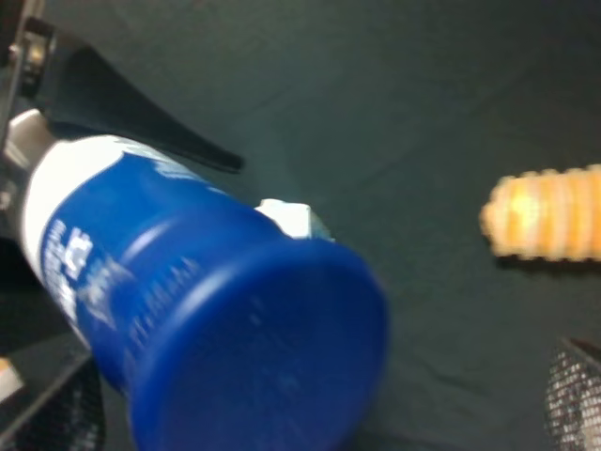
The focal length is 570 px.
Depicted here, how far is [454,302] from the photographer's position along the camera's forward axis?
41.2 cm

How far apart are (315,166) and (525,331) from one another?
0.632ft

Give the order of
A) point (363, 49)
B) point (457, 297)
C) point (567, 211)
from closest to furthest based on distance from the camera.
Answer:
point (567, 211) < point (457, 297) < point (363, 49)

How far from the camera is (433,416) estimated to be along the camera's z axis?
40.3cm

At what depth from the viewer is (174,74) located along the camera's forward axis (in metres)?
0.474

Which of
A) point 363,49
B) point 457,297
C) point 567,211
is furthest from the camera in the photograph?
point 363,49

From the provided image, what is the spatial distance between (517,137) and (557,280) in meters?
0.106

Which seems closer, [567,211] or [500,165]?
[567,211]

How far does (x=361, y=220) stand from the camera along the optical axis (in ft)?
1.417

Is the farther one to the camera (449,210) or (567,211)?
(449,210)

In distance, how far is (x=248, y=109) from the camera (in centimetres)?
45.9

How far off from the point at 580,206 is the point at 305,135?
201 mm

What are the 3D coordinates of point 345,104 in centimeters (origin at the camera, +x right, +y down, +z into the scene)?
(3.3, -9.5, 44.7)

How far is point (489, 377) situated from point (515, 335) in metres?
0.034

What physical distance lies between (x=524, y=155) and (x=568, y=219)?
0.068m

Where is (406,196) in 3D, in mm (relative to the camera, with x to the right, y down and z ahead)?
(78, -22, 429)

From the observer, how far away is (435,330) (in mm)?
411

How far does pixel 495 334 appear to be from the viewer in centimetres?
40.4

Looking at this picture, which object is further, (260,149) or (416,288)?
(260,149)

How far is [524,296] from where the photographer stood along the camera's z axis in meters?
0.404

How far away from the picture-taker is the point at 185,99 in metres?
0.469

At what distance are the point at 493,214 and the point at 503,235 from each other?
1.5 centimetres

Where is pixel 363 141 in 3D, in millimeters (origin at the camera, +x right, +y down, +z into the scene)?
(47, -65, 440)
